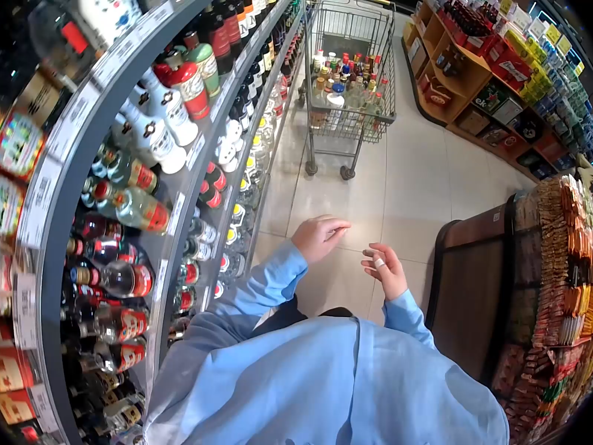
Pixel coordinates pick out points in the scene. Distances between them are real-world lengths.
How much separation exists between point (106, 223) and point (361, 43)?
4.496 feet

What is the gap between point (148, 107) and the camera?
0.399m

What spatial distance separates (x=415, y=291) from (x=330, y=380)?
4.332ft

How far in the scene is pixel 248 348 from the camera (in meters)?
0.217

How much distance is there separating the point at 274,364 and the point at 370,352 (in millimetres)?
122

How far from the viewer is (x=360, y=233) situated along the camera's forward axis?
1357 millimetres

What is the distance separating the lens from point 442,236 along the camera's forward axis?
4.321 ft

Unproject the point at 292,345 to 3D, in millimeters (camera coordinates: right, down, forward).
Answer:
(-3, 141, 233)

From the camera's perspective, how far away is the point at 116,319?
31.8 cm

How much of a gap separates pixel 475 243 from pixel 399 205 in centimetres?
58.5

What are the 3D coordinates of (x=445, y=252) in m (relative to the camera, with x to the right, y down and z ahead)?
(0.932, 0.185, 1.195)

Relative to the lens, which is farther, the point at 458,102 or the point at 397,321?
the point at 458,102

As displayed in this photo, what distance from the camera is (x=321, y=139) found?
148.5 centimetres

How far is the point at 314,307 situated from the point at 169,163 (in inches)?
42.62

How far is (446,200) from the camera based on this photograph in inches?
55.28

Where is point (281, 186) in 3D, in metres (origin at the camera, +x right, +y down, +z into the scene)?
(-0.090, -0.224, 1.413)

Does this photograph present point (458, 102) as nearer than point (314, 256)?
No

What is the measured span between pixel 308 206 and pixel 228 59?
38.56 inches

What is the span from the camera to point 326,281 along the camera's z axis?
4.319ft

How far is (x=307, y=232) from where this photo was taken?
39.1 centimetres
